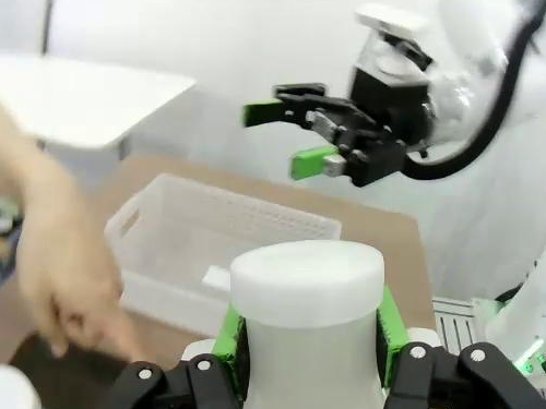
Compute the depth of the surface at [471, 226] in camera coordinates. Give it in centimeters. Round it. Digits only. 154
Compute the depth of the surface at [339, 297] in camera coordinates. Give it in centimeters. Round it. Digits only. 11
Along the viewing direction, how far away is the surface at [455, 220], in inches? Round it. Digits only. 61
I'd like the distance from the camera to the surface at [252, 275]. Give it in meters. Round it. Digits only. 0.11
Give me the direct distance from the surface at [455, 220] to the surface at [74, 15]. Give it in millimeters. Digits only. 1820
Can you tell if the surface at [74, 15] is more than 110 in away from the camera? no
